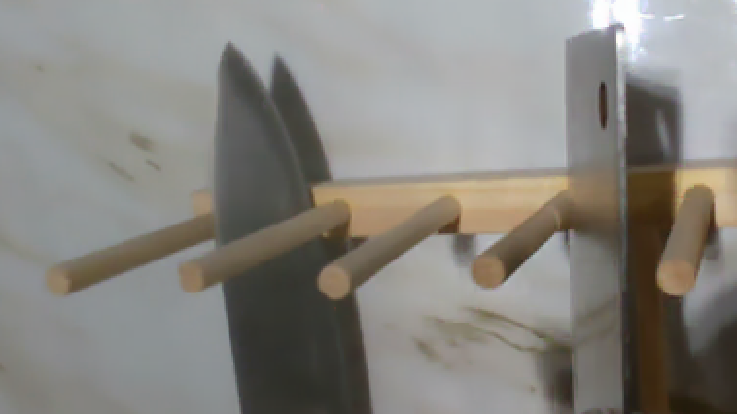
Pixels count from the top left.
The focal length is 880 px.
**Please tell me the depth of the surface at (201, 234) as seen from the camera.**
32.6 cm

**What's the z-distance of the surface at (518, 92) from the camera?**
30.8 cm

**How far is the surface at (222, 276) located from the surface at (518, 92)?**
12.5 cm

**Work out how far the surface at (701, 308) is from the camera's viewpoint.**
29.4 cm

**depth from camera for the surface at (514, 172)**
31.2 cm

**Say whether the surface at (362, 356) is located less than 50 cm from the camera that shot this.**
yes

